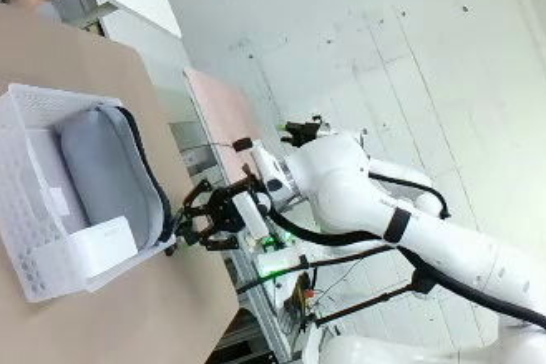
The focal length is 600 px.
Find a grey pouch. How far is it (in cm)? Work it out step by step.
Location: (102, 147)
Endpoints: (86, 109), (143, 248)
Apparent size = sqrt((143 - 86)^2 + (248 - 109)^2) = 150 px
Real size: about 18.6 cm
Depth = focal length * real size / apparent size = 600 * 18.6 / 150 = 74.4 cm
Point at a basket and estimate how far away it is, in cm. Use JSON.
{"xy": [14, 142], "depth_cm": 54.8}
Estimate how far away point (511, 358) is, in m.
0.851
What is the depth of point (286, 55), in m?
3.264
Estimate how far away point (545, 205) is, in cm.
302.3
